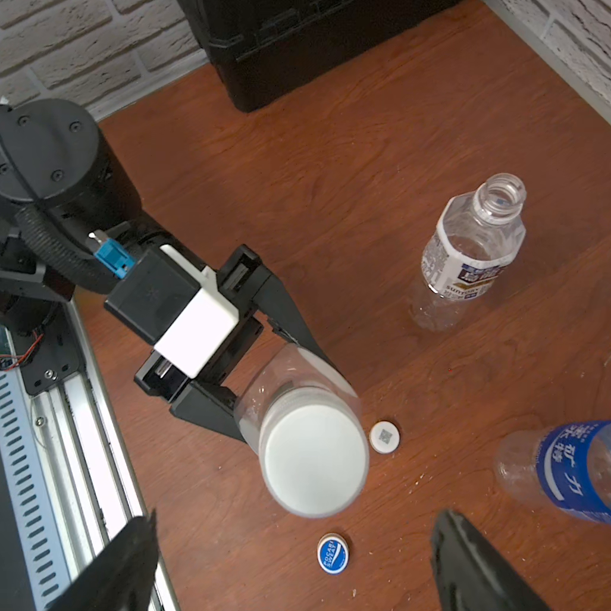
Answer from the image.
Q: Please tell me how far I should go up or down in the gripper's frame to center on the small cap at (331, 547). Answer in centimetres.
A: Go 28.0 cm down.
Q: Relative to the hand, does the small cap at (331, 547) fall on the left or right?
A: For the small cap at (331, 547), it's right.
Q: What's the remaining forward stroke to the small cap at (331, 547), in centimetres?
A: Around 19.3 cm forward.
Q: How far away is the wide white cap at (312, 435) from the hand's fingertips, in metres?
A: About 0.058 m.
